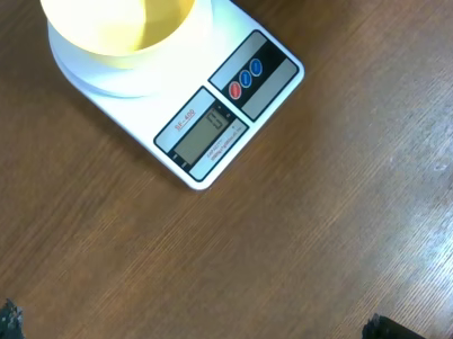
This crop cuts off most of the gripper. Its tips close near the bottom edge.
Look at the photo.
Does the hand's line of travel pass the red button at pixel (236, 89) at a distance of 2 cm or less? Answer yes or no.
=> no
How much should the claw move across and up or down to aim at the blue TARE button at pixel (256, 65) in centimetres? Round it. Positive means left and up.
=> [-5, +4]
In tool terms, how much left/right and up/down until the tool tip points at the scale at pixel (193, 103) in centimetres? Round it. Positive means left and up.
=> [+0, +1]
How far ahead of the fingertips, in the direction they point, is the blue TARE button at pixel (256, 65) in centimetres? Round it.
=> 28
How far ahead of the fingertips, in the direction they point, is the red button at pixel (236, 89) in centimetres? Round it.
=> 26
